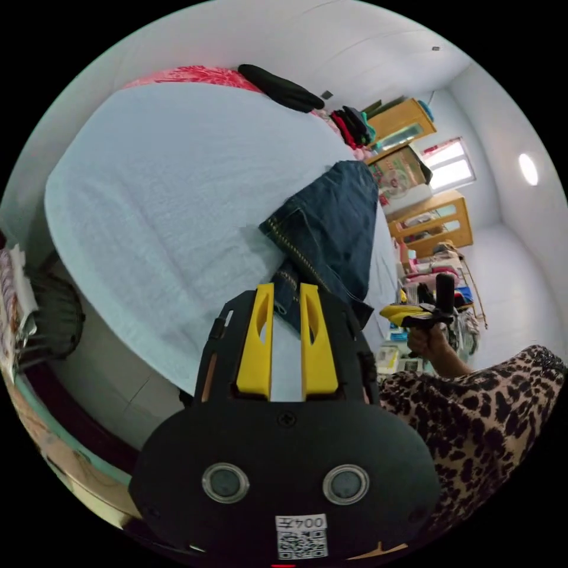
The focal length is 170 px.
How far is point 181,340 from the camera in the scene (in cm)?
20.4

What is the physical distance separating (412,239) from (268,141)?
15.648 feet

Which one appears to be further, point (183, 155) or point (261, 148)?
point (261, 148)

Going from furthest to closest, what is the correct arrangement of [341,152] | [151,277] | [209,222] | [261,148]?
[341,152] > [261,148] > [209,222] > [151,277]

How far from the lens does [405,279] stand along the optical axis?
270.3cm

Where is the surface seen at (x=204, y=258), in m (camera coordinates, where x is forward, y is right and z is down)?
(0.248, -0.132, -0.050)

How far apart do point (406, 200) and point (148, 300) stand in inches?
197.95

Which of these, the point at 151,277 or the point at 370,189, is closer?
the point at 151,277

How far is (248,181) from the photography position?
33.0 centimetres

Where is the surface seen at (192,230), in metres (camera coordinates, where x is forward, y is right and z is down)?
(0.239, -0.154, -0.098)

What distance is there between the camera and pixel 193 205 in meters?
0.24

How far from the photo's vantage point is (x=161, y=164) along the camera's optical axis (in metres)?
0.20

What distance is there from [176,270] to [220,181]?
0.20 m

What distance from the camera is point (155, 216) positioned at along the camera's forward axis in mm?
200

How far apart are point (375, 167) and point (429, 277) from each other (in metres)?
2.56

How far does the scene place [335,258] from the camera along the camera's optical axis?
454 millimetres

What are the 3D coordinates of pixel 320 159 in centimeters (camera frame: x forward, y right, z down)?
(60.7, 15.8, -58.8)

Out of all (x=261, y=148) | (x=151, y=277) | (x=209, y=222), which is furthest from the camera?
(x=261, y=148)

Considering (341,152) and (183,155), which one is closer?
(183,155)

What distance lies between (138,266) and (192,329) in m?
0.12

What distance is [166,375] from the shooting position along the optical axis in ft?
0.58

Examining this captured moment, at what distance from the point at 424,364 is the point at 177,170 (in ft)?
9.51

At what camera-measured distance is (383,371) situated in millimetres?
1909
